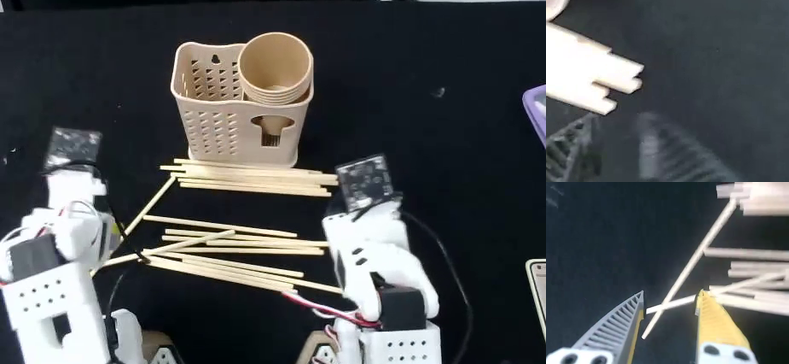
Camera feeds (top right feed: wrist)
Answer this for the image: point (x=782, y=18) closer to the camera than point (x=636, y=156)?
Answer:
no
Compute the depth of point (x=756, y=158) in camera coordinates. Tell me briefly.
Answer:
Close to 9.1 in.
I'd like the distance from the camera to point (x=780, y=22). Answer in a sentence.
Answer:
It's 10.3 in away.
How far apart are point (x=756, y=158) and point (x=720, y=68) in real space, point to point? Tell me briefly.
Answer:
Best guess: 2.1 in.
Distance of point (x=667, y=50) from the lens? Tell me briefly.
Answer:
9.4 in.
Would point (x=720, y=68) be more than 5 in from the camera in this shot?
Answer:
yes
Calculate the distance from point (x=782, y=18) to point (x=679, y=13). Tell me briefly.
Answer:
About 2.5 in.
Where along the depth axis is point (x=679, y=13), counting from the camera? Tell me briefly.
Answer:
9.8 in or so.
